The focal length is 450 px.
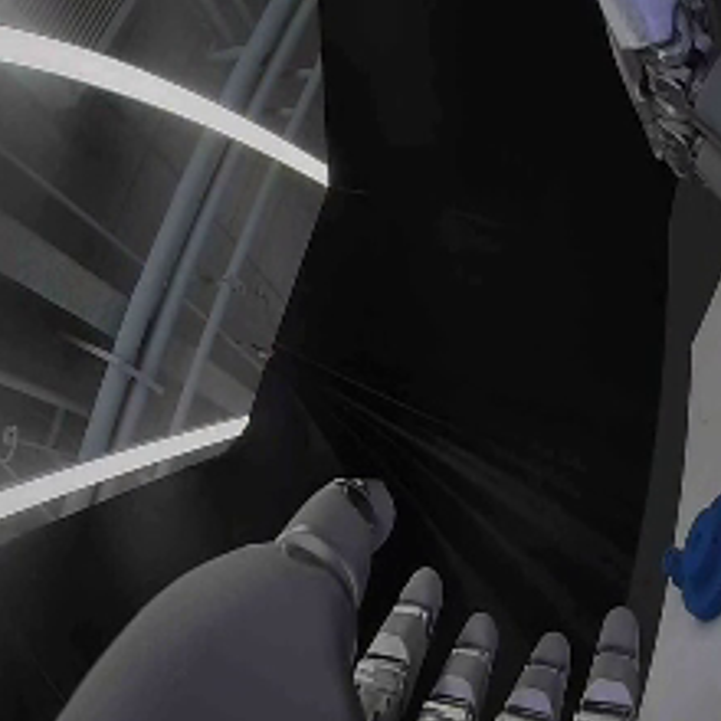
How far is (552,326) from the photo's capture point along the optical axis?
4.128 ft

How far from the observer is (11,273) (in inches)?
69.66

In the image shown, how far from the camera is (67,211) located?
2.06 meters

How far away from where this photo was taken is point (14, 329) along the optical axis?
6.201ft

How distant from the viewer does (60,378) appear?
2124 millimetres

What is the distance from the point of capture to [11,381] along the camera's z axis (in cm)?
191.4

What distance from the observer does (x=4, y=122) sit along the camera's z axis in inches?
65.72

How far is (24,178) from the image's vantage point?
182.0cm
